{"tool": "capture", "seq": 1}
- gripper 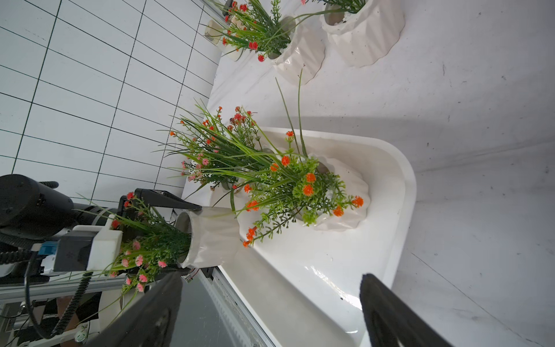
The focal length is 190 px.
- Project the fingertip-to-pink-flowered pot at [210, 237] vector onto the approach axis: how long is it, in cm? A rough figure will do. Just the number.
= 16
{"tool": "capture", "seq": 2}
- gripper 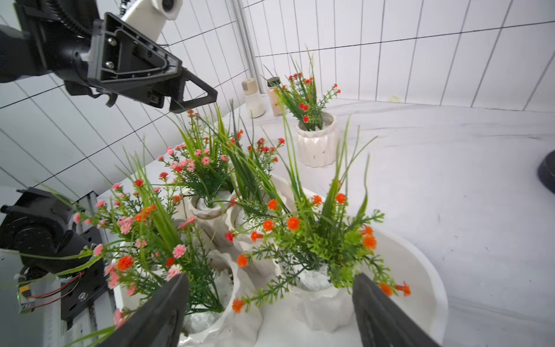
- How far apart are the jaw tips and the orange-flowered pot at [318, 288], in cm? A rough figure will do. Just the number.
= 11
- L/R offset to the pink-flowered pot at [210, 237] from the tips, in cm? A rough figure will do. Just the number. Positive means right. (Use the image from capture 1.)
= -9
